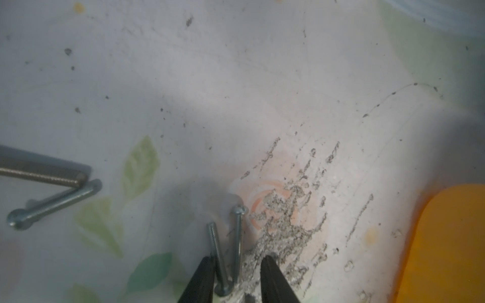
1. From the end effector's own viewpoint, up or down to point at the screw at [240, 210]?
up
